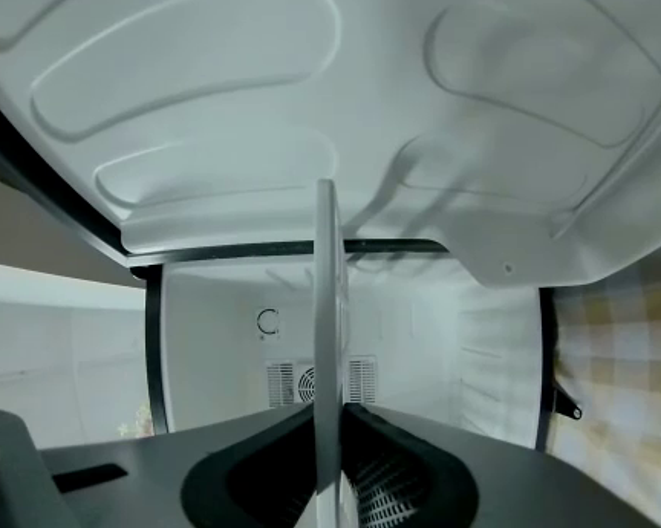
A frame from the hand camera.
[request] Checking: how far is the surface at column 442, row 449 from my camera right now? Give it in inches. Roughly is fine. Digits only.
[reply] 2
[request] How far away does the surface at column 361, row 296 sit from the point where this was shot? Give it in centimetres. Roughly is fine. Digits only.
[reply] 37
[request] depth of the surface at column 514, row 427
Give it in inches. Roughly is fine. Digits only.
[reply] 8
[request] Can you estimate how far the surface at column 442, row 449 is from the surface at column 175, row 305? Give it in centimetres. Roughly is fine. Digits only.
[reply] 26
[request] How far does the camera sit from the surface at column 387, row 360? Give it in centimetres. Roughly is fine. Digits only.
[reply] 36
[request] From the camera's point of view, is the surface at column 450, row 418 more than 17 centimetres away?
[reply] yes
